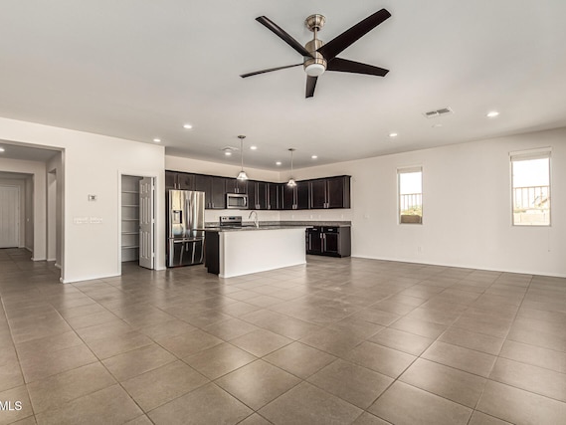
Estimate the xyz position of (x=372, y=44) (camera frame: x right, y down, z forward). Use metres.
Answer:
(0.80, -1.50, 2.67)

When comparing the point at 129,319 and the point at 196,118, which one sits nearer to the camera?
the point at 129,319

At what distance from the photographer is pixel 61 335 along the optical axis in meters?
2.75

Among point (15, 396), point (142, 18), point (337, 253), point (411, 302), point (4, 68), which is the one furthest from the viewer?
point (337, 253)

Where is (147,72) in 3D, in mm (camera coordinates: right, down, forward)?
(-1433, -1484, 3049)

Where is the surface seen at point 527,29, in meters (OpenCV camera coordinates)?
(2.01, -1.51, 2.52)

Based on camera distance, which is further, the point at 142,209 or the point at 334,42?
the point at 142,209

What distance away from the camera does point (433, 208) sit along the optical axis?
695cm

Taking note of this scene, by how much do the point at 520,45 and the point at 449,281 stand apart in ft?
12.2

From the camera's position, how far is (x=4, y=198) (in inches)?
382

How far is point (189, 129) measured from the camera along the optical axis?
5.13 metres

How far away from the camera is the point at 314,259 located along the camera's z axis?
7.88 m

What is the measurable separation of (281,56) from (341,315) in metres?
2.82

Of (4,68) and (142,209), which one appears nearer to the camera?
(4,68)

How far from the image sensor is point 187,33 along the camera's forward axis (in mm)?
2434

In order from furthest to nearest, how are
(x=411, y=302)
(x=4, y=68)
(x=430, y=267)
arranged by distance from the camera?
(x=430, y=267), (x=411, y=302), (x=4, y=68)

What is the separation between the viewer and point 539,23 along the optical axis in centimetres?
245

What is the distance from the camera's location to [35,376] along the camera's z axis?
2047 millimetres

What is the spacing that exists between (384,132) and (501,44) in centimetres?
290

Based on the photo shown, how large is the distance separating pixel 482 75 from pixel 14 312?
606 cm

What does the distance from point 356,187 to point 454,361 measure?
6.22 meters

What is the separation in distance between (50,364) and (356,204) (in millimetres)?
7332

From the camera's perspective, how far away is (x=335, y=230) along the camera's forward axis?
813 centimetres
